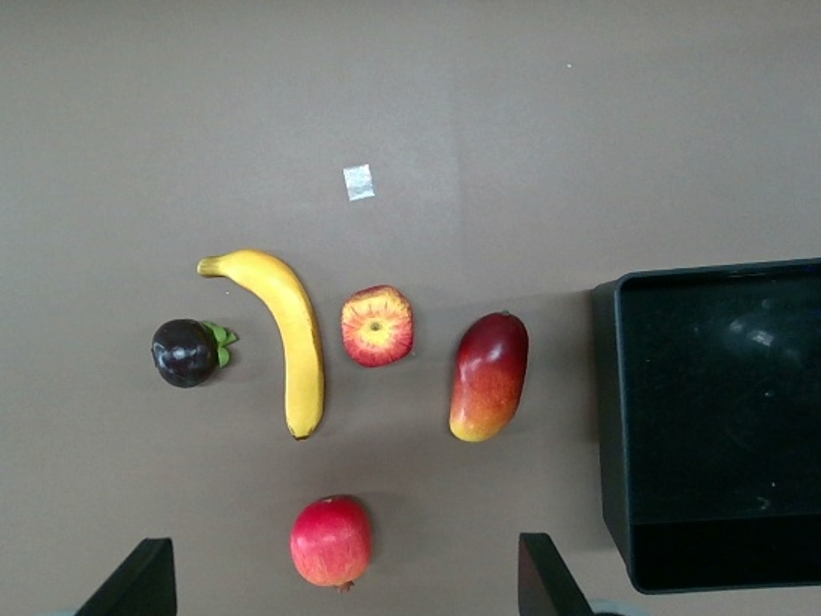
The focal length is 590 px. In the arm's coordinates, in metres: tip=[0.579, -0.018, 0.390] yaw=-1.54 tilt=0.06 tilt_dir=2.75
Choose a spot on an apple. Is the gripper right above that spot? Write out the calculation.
Apple: at (377, 314)
Where the gripper would land: (385, 345)
Error right in the image ≈ -0.006 m
Error up in the image ≈ 0.027 m
Image right, in the arm's axes = (cos(yaw), sin(yaw)) = (cos(-1.54), sin(-1.54)) = (0.031, -1.000)
Image up, in the arm's axes = (-sin(yaw), cos(yaw)) = (1.000, 0.031)
Move = error right * image right + error up * image up = -0.006 * (0.031, -1.000) + 0.027 * (1.000, 0.031) = (0.027, 0.007) m
New position = tip + move = (0.579, -0.018) + (0.027, 0.007) = (0.606, -0.011) m
Length of the move = sqrt(0.027^2 + 0.007^2) = 0.028 m
Lined up (within 0.02 m)? 0.028 >= 0.02, so no
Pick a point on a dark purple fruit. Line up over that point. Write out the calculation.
Dark purple fruit: at (190, 351)
Where the gripper would land: (385, 345)
Error right in the image ≈ -0.171 m
Error up in the image ≈ -0.004 m
Image right, in the arm's axes = (cos(yaw), sin(yaw)) = (cos(-1.54), sin(-1.54)) = (0.031, -1.000)
Image up, in the arm's axes = (-sin(yaw), cos(yaw)) = (1.000, 0.031)
Move = error right * image right + error up * image up = -0.171 * (0.031, -1.000) + (-0.004) * (1.000, 0.031) = (-0.009, 0.171) m
New position = tip + move = (0.579, -0.018) + (-0.009, 0.171) = (0.570, 0.153) m
Length of the move = sqrt((-0.009)^2 + 0.171^2) = 0.171 m
Lined up to begin with (within 0.02 m)? 0.171 >= 0.02, so no
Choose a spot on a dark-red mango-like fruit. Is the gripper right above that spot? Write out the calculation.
Dark-red mango-like fruit: at (494, 345)
Where the gripper would land: (385, 345)
Error right in the image ≈ 0.095 m
Error up in the image ≈ -0.003 m
Image right, in the arm's axes = (cos(yaw), sin(yaw)) = (cos(-1.54), sin(-1.54)) = (0.031, -1.000)
Image up, in the arm's axes = (-sin(yaw), cos(yaw)) = (1.000, 0.031)
Move = error right * image right + error up * image up = 0.095 * (0.031, -1.000) + (-0.003) * (1.000, 0.031) = (0.000, -0.095) m
New position = tip + move = (0.579, -0.018) + (0.000, -0.095) = (0.579, -0.113) m
Length of the move = sqrt(0.000^2 + (-0.095)^2) = 0.095 m
Lined up (within 0.02 m)? 0.095 >= 0.02, so no
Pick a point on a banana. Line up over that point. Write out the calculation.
Banana: at (253, 270)
Where the gripper would land: (385, 345)
Error right in the image ≈ -0.117 m
Error up in the image ≈ 0.065 m
Image right, in the arm's axes = (cos(yaw), sin(yaw)) = (cos(-1.54), sin(-1.54)) = (0.031, -1.000)
Image up, in the arm's axes = (-sin(yaw), cos(yaw)) = (1.000, 0.031)
Move = error right * image right + error up * image up = -0.117 * (0.031, -1.000) + 0.065 * (1.000, 0.031) = (0.061, 0.119) m
New position = tip + move = (0.579, -0.018) + (0.061, 0.119) = (0.640, 0.101) m
Length of the move = sqrt(0.061^2 + 0.119^2) = 0.134 m
Lined up to begin with (within 0.02 m)? 0.134 >= 0.02, so no
